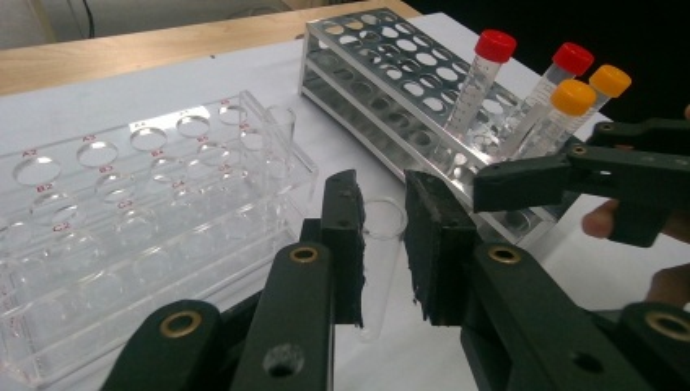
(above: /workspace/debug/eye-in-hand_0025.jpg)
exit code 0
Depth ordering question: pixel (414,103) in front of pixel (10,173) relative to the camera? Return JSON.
{"answer": false}
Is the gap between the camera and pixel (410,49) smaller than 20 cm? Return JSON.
{"answer": false}
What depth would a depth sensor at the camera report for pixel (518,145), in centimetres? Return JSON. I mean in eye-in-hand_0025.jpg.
{"answer_cm": 24.8}
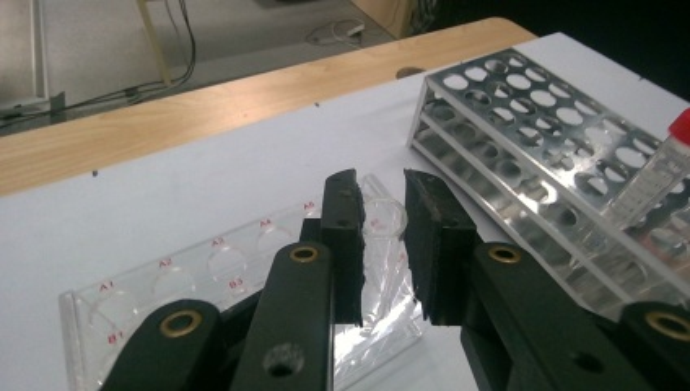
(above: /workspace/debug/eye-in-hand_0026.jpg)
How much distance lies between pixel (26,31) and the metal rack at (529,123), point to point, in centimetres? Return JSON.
{"answer_cm": 229.7}
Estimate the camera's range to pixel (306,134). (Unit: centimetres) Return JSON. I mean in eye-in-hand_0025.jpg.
{"answer_cm": 31.9}
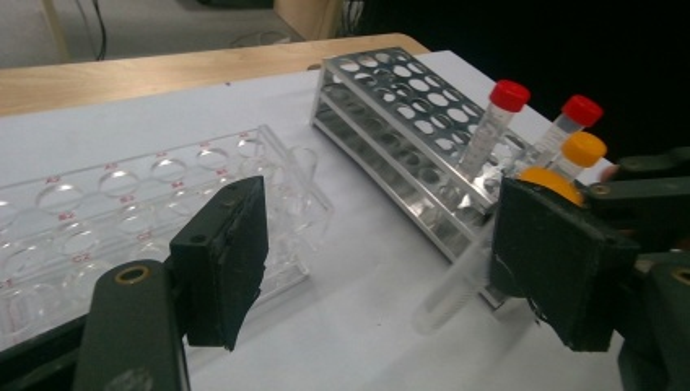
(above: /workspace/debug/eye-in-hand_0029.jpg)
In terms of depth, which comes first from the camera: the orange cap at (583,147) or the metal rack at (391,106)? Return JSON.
{"answer": "orange cap"}
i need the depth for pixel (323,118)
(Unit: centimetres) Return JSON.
{"answer_cm": 34.3}
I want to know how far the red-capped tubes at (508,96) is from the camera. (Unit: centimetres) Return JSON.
{"answer_cm": 20.8}
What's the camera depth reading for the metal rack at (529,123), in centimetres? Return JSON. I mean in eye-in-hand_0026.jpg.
{"answer_cm": 24.2}
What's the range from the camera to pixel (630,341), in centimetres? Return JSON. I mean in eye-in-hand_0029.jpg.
{"answer_cm": 6.3}
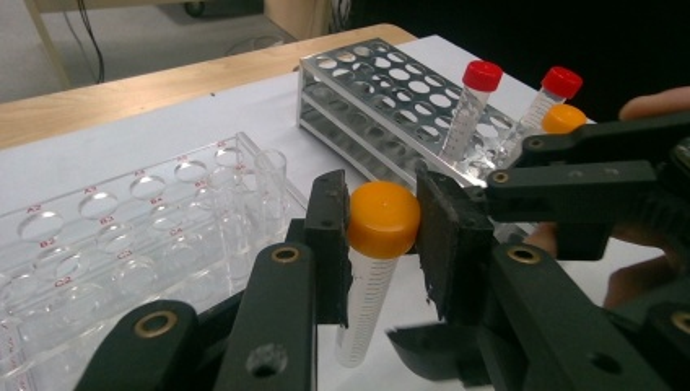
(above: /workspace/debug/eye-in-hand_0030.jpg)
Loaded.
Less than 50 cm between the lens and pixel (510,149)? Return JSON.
{"answer": true}
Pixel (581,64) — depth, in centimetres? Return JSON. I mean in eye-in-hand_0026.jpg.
{"answer_cm": 45.4}
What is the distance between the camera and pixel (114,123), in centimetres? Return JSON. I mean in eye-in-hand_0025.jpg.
{"answer_cm": 28.0}
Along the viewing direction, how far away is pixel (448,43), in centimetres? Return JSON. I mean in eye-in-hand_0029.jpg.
{"answer_cm": 117.0}
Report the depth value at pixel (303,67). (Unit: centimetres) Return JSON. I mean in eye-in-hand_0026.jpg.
{"answer_cm": 43.2}
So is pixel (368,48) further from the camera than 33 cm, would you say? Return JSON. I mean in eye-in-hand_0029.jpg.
{"answer": true}
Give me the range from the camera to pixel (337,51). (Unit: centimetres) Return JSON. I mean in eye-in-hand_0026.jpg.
{"answer_cm": 175.8}
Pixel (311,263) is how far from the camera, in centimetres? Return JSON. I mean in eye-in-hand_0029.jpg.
{"answer_cm": 24.8}
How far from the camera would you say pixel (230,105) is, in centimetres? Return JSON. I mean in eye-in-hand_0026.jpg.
{"answer_cm": 37.6}
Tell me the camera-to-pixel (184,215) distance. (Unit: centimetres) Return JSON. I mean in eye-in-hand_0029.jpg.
{"answer_cm": 17.1}
